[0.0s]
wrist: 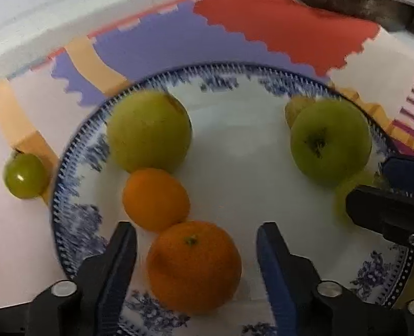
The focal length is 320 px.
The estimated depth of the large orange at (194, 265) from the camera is 11.4 centimeters.
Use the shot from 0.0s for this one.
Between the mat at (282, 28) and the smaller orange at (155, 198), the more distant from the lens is the mat.
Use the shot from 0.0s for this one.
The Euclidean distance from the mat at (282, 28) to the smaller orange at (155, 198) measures 26.4 centimeters.
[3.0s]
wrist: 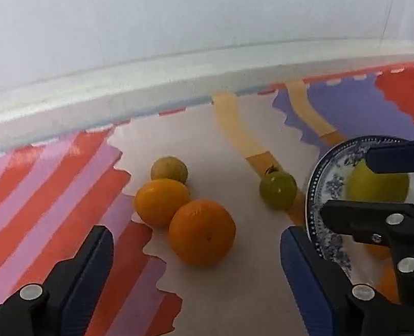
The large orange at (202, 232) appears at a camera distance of 17.7 centimeters.
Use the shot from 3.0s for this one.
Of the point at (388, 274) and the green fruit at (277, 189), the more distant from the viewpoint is the green fruit at (277, 189).
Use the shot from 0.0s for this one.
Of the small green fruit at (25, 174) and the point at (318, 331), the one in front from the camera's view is the point at (318, 331).
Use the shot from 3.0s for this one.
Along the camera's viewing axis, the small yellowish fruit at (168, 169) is 22.6 centimeters out.
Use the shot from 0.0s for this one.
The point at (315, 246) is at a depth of 15.7 centimeters.
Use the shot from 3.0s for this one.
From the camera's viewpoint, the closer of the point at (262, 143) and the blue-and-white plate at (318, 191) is the blue-and-white plate at (318, 191).
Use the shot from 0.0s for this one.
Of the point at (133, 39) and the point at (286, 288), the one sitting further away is the point at (133, 39).
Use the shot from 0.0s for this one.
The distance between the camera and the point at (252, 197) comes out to 17.8 centimeters.
